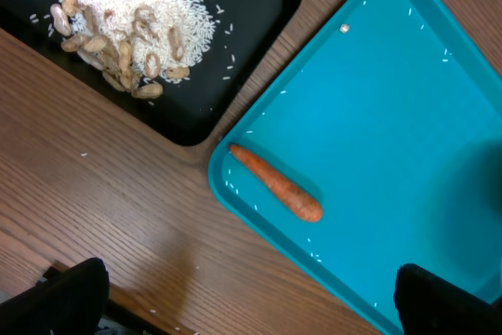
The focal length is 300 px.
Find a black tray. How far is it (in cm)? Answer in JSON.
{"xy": [184, 114], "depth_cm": 31.3}
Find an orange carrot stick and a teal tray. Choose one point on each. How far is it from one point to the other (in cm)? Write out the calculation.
Orange carrot stick: at (294, 196), depth ≈ 31.9 cm
Teal tray: at (389, 121), depth ≈ 33.7 cm
Gap in the image plane ≈ 13.6 cm
Depth gap = 33.7 − 31.9 = 1.8 cm
Straight-line distance = √(gap in the image plane² + depth gap²) = √(13.6² + 1.8²) = 13.7 cm
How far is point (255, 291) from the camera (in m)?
0.38
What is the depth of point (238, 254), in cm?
36.4
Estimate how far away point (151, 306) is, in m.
0.37
